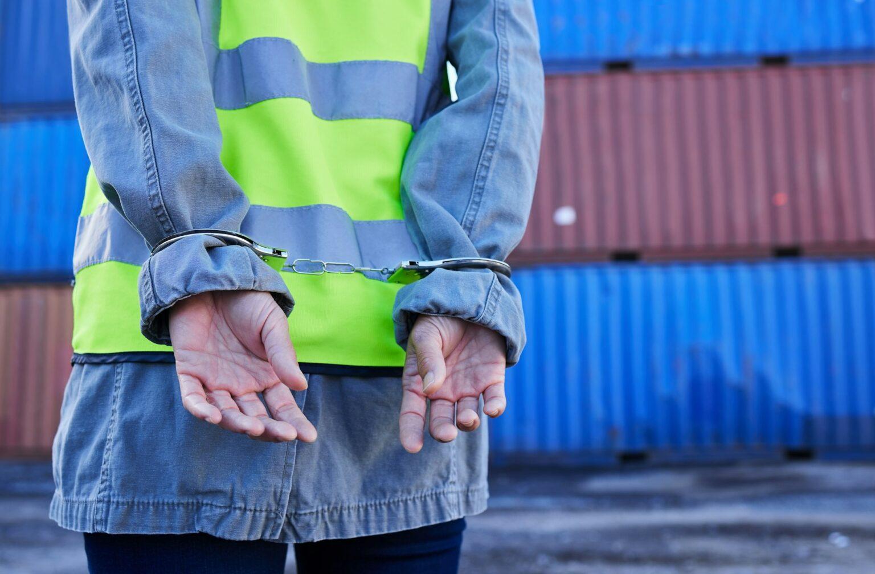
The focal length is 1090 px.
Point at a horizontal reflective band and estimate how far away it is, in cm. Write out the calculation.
Pixel: (267, 230)
Opposite edges: (78, 236), (409, 238)
Size in the image = √((409 − 78)² + (238 − 236)²) = 331 px
True size ≈ 29.4 cm
Distance = focal length × true size ÷ size in the image = 1090 × 29.4 ÷ 331 = 96.8 cm
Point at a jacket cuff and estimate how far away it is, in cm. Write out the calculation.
Pixel: (200, 277)
Opposite edges: (141, 291), (272, 269)
Size in the image = √((272 − 141)² + (291 − 269)²) = 133 px
True size ≈ 10.7 cm
Distance = focal length × true size ÷ size in the image = 1090 × 10.7 ÷ 133 = 87.7 cm
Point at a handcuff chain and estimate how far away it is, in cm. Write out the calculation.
Pixel: (329, 267)
Opposite edges: (284, 265), (391, 270)
Size in the image = √((391 − 284)² + (270 − 265)²) = 107 px
True size ≈ 9.3 cm
Distance = focal length × true size ÷ size in the image = 1090 × 9.3 ÷ 107 = 94.7 cm
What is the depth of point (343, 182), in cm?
101.4
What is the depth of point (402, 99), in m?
1.064
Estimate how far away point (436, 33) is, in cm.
111.6
